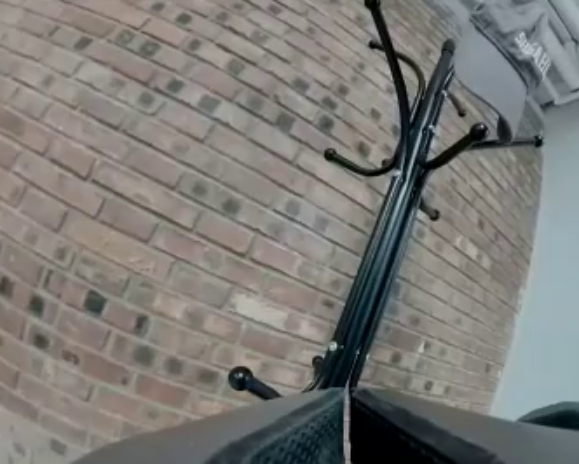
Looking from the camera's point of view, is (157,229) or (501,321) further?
(501,321)

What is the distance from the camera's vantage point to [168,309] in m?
0.509

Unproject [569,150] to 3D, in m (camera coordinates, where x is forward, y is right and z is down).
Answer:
(0.866, 1.385, -0.472)

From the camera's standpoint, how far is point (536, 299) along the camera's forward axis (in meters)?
0.783

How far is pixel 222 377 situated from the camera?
0.517 metres

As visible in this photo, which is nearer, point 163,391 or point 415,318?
point 163,391

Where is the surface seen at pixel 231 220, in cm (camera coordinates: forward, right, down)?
(56.0, -12.3, -2.4)

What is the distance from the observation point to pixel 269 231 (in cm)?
57.9

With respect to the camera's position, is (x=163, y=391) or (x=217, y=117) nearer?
(x=163, y=391)

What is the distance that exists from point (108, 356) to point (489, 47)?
2.605 feet

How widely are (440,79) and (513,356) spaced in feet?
3.559

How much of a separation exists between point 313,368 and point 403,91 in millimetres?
587

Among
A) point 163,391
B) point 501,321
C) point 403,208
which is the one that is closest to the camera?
point 403,208

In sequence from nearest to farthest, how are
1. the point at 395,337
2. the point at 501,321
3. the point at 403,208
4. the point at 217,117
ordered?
the point at 403,208 → the point at 217,117 → the point at 395,337 → the point at 501,321

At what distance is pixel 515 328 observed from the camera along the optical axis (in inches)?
31.64

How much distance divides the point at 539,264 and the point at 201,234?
1.304m

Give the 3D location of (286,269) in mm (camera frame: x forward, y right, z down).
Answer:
(581, -7, 83)

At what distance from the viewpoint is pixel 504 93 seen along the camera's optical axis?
0.727 feet

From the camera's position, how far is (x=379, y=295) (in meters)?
0.306

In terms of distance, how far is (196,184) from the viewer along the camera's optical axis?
1.801 ft

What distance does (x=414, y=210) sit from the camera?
33.7 centimetres

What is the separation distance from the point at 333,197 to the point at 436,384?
2.190ft

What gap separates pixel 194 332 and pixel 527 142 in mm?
711
